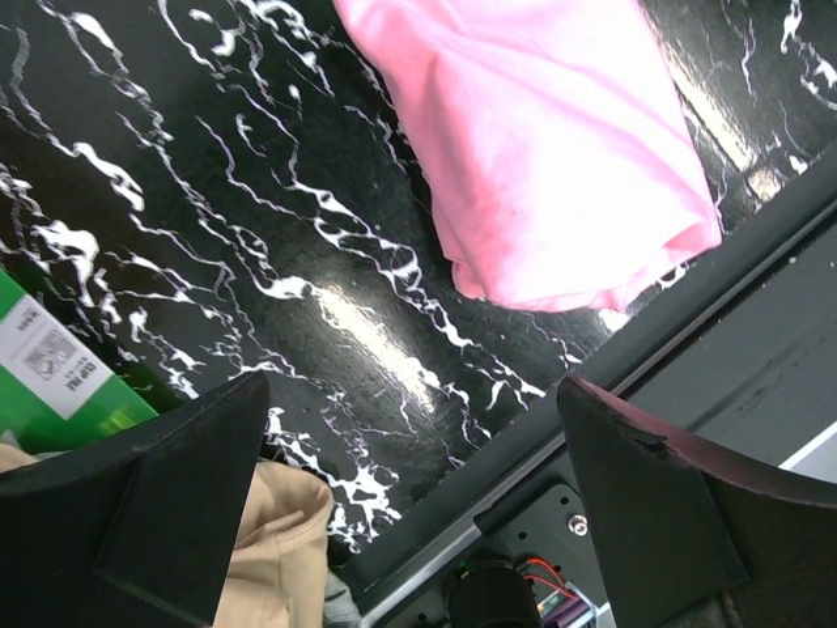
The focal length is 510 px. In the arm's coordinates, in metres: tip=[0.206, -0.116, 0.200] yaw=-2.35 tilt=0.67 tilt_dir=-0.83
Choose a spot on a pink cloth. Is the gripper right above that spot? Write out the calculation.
Pink cloth: pixel (539, 105)
Where the gripper would land: (404, 291)
Error right in the image ~ 0.065 m
Error up in the image ~ 0.105 m
Image right, in the arm's axes = (cos(yaw), sin(yaw)) = (cos(-2.35), sin(-2.35)) = (-0.703, -0.711)
Image up, in the arm's axes = (-sin(yaw), cos(yaw)) = (0.711, -0.703)
Move = error right * image right + error up * image up = 0.065 * (-0.703, -0.711) + 0.105 * (0.711, -0.703) = (0.029, -0.120) m
Target = tip + move = (0.206, -0.116) + (0.029, -0.120) = (0.235, -0.236) m
Distance to move = sqrt(0.029**2 + (-0.120)**2) = 0.123 m
Lined up (within 0.02 m)? 0.123 >= 0.02, so no
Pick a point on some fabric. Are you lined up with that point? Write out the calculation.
Fabric: pixel (275, 588)
Where the gripper would land: (404, 291)
Error right in the image ~ -0.076 m
Error up in the image ~ -0.166 m
Image right, in the arm's axes = (cos(yaw), sin(yaw)) = (cos(-2.35), sin(-2.35)) = (-0.703, -0.711)
Image up, in the arm's axes = (-sin(yaw), cos(yaw)) = (0.711, -0.703)
Move = error right * image right + error up * image up = -0.076 * (-0.703, -0.711) + (-0.166) * (0.711, -0.703) = (-0.065, 0.171) m
Target = tip + move = (0.206, -0.116) + (-0.065, 0.171) = (0.141, 0.055) m
Distance to move = sqrt((-0.065)**2 + 0.171**2) = 0.183 m
Lined up (within 0.02 m)? 0.183 >= 0.02, so no
